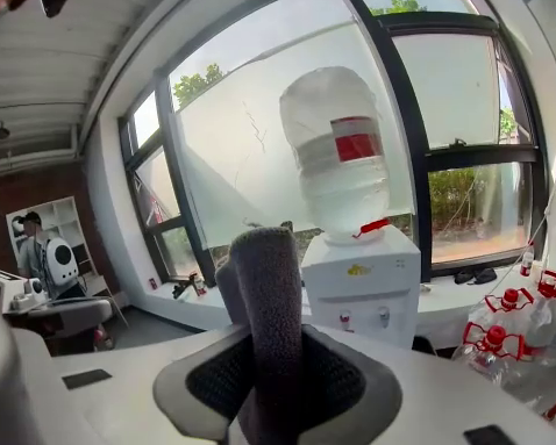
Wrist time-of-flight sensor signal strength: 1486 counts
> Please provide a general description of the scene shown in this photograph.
The photograph shows a bright indoor room with large dark-framed windows, viewed through a wide-angle lens. A gripper in the foreground holds a dark grey cloth above a white surface, and a white water dispenser stands beyond it. Transparent containers with red caps and handles are on the right, and a person stands near white shelving in the background on the left.
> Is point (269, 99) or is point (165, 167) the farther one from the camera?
point (165, 167)
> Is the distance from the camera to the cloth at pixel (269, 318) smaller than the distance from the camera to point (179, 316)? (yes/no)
yes
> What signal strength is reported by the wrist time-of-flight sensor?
The reported signal strength is 1486 counts.
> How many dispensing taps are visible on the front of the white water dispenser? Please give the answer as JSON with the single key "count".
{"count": 2}
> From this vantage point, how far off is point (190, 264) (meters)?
approximately 1.82 metres
